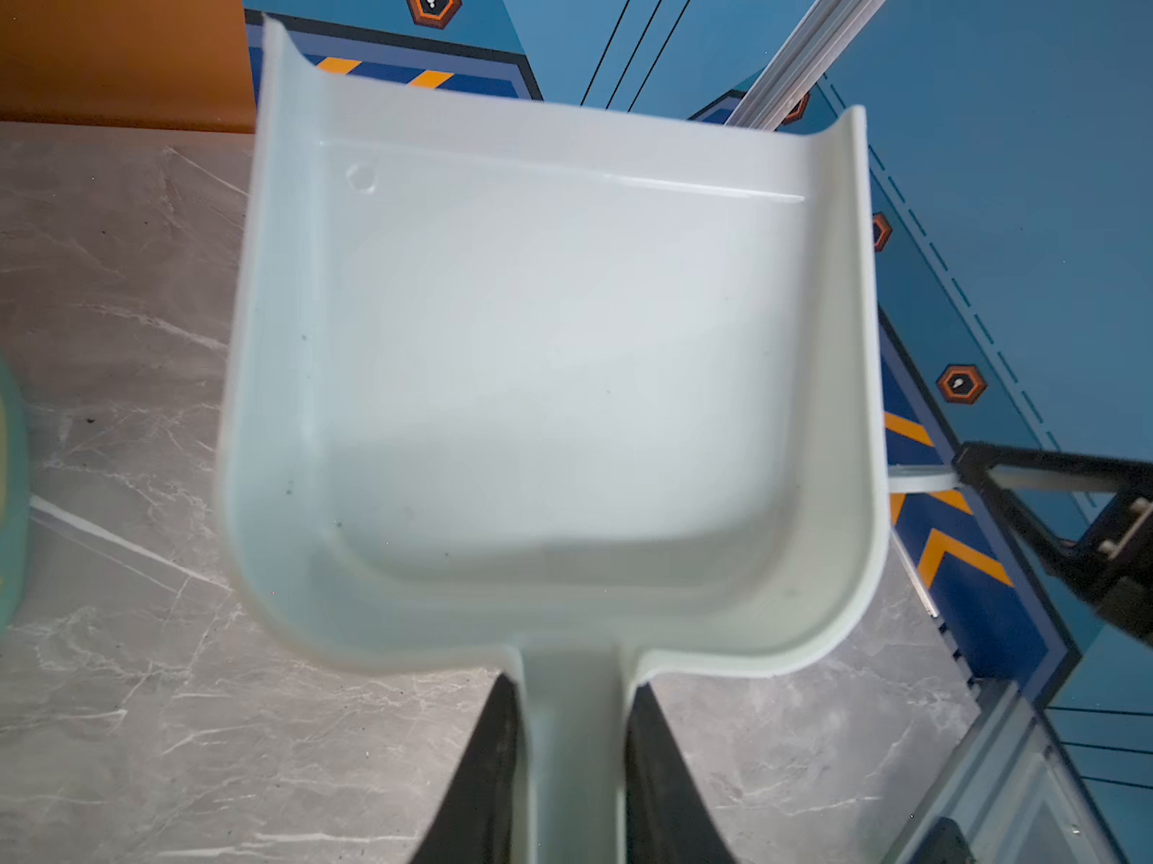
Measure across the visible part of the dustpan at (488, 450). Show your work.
Actual size ~ 13.1 cm
Opposite edges: (222, 421), (885, 495)
Size in the image = sqrt((885 - 222)**2 + (495 - 421)**2) = 667 px
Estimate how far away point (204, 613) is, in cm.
28.0
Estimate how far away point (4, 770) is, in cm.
22.9
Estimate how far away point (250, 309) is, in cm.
9.5
